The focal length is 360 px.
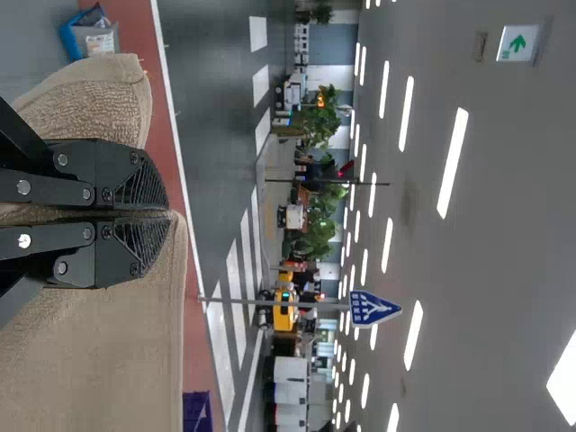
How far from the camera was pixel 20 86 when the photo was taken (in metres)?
1.39

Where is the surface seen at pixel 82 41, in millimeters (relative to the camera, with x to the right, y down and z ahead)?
(-950, -792, 1621)

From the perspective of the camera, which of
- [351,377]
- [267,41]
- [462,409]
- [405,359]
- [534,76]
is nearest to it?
[534,76]

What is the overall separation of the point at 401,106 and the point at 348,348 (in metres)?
6.34

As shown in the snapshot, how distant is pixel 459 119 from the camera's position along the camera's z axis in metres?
3.75

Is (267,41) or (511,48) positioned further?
(267,41)

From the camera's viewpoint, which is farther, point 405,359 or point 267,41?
point 267,41

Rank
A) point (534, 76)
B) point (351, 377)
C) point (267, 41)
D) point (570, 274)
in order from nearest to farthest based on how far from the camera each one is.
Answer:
point (570, 274)
point (534, 76)
point (267, 41)
point (351, 377)

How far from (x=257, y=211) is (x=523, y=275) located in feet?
16.38

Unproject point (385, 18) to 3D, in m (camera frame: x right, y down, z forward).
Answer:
(2.251, -4.454, 8.037)

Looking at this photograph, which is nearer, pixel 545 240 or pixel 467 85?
pixel 545 240

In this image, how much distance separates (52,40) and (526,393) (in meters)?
3.65

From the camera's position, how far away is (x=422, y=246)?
5033mm

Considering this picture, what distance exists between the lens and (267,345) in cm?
893.3

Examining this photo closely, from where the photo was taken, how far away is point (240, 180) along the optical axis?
549.9 cm

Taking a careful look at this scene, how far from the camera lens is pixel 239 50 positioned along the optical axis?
5171 millimetres

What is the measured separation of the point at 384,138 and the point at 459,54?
3993 mm

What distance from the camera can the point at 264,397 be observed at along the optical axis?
27.448 feet

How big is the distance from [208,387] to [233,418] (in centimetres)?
170.6

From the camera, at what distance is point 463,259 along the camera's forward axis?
145.23 inches

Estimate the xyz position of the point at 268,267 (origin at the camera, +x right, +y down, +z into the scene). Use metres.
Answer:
(-0.439, 1.293, 8.295)

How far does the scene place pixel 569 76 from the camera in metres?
2.17

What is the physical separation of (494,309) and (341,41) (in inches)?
443.56
